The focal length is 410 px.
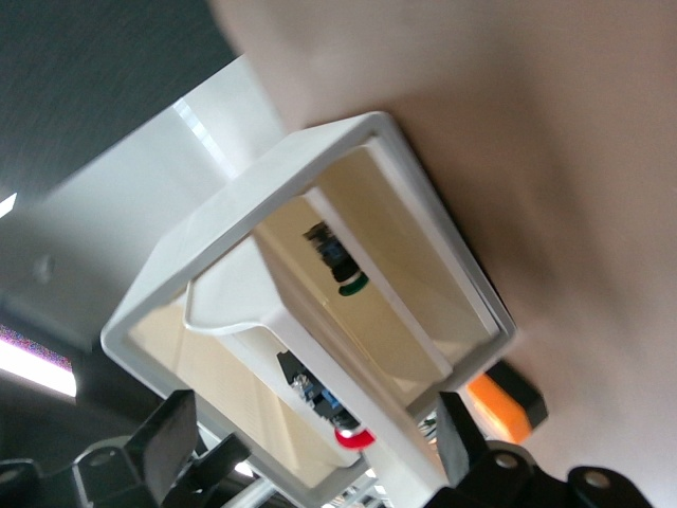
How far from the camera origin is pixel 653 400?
0.960 feet

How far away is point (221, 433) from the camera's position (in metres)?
0.390

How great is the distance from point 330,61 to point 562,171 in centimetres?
25.3

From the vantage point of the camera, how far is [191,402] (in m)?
0.147

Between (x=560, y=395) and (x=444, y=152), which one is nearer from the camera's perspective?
(x=444, y=152)

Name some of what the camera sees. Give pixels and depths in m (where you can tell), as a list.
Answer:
- drawer (317, 445)
- green-capped button (344, 277): 0.427 m

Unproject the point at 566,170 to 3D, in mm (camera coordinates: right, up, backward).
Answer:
(117, 46, -212)

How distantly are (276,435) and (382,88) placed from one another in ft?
1.206

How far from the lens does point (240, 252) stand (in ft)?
1.083

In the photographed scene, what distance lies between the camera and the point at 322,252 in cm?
41.3

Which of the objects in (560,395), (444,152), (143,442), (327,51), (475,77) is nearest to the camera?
(143,442)

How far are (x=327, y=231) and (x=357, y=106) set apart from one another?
0.125 meters

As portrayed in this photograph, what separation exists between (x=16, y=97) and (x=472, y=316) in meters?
2.642

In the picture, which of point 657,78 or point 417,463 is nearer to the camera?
point 657,78

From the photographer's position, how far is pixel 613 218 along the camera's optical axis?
0.206 metres

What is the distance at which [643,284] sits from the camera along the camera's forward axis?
0.220 m

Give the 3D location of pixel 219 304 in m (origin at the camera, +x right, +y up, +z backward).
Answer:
(-0.082, -0.031, -0.274)

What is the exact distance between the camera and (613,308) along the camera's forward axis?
0.848ft
